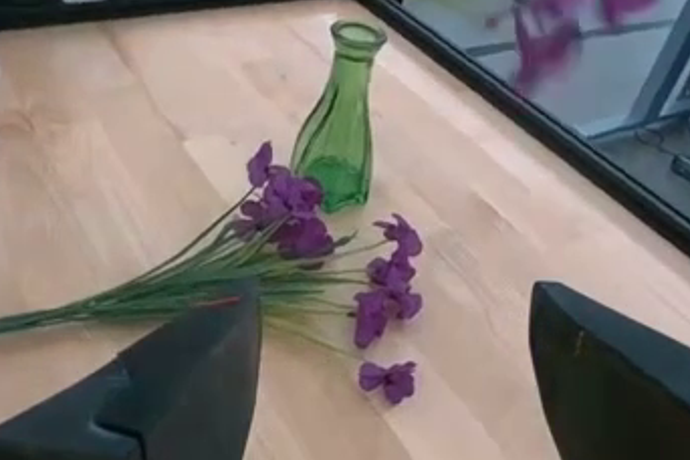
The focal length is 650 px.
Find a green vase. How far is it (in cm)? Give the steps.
Position in the image: (333, 138)
Edge pixels: (327, 210), (345, 23)
Span in the image = √((345 − 327)² + (210 − 23)²) = 188 px
True span ≈ 13.3 cm
Distance = focal length × true span / span in the image = 650 × 13.3 / 188 = 46.0 cm
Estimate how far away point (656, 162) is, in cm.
229.5
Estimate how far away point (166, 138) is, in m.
0.503
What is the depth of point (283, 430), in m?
0.332
